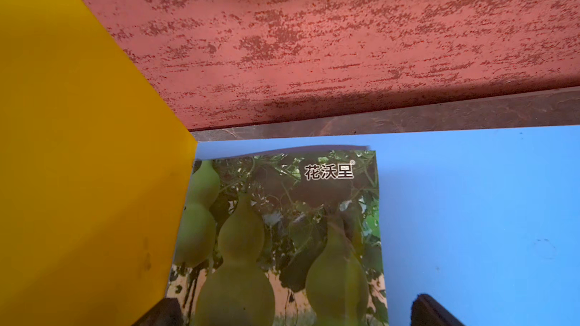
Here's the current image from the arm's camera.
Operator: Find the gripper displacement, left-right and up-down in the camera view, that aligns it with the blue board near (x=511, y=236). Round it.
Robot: Right 0.11 metres, up 0.01 metres
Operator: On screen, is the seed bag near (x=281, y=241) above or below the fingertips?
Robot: Above
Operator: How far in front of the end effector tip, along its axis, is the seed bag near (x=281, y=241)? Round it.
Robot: About 0.03 metres
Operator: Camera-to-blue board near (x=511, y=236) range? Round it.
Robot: About 0.12 metres
